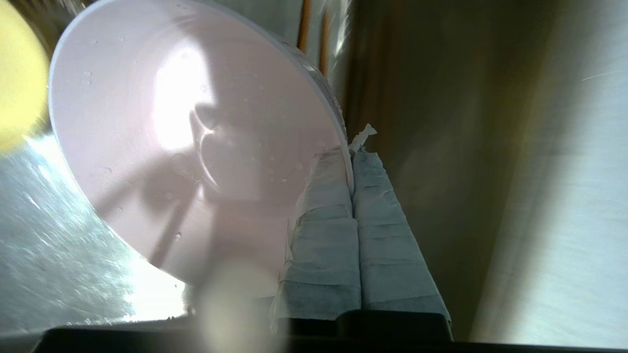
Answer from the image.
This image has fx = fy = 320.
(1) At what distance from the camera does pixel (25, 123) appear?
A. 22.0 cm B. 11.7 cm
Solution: A
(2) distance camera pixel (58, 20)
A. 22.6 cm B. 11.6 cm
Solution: A
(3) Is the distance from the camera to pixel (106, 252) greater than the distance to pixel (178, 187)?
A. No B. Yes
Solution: B
